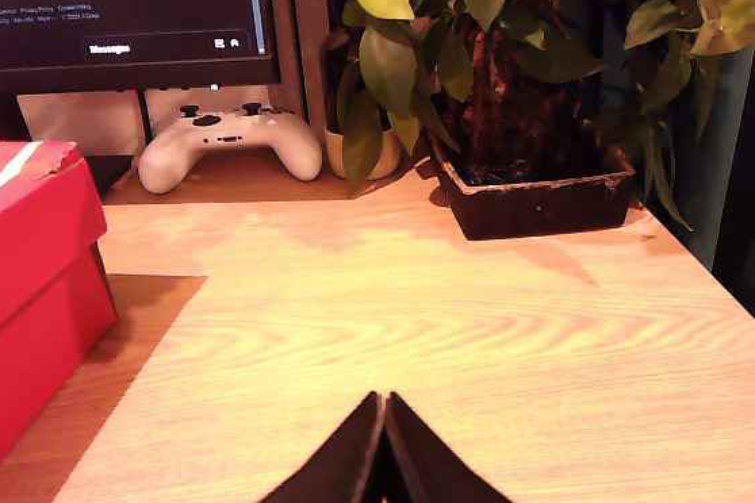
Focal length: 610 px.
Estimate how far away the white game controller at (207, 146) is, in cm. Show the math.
True span: about 14.9 cm
Endpoints: (143, 152), (314, 137)
Apparent span = sqrt((314 - 143)^2 + (152 - 137)^2) = 172 px
Depth = focal length * true span / apparent span = 610 * 14.9 / 172 = 52.8 cm
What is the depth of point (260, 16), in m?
0.40
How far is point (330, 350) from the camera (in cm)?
35.0
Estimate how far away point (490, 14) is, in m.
0.34
